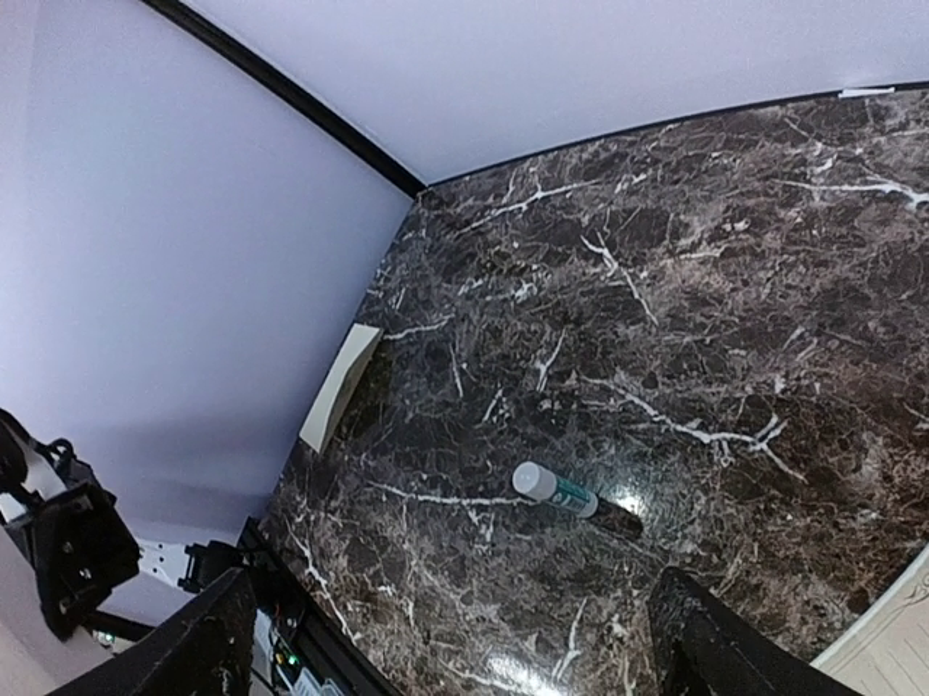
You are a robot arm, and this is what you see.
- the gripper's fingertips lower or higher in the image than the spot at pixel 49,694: Higher.
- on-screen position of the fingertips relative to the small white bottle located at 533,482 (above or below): Below.
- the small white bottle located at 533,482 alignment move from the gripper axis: Right 56 mm, then down 140 mm.
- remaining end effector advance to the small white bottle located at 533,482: 200 mm.
